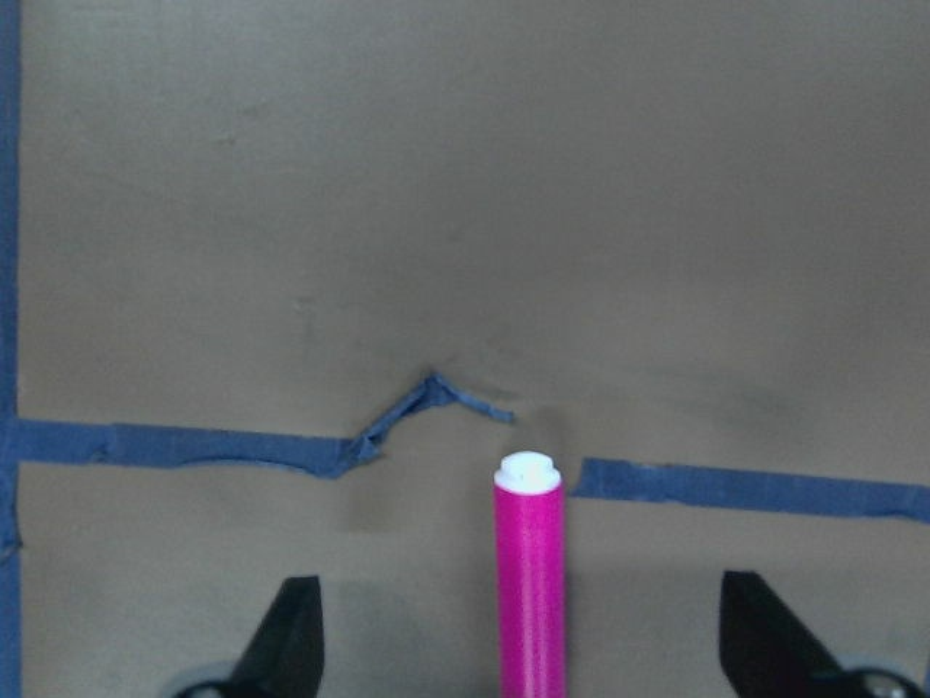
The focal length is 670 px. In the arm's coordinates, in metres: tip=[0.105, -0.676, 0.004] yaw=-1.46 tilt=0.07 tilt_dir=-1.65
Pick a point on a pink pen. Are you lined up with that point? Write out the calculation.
Pink pen: pixel (528, 480)
Where the gripper would land: (519, 597)
Offset right in the picture ≈ 0.001 m
Offset up in the picture ≈ 0.030 m
Picture right, in the arm's axes = (cos(yaw), sin(yaw)) = (cos(-1.46), sin(-1.46)) = (0.111, -0.994)
Picture up, in the arm's axes = (-sin(yaw), cos(yaw)) = (0.994, 0.111)
Move = offset right * picture right + offset up * picture up = 0.001 * (0.111, -0.994) + 0.030 * (0.994, 0.111) = (0.030, 0.002) m
Target = tip + move = (0.105, -0.676) + (0.030, 0.002) = (0.135, -0.674) m
Length of the move = sqrt(0.030^2 + 0.002^2) = 0.030 m
Lined up (within 0.02 m)? 0.030 >= 0.02, so no
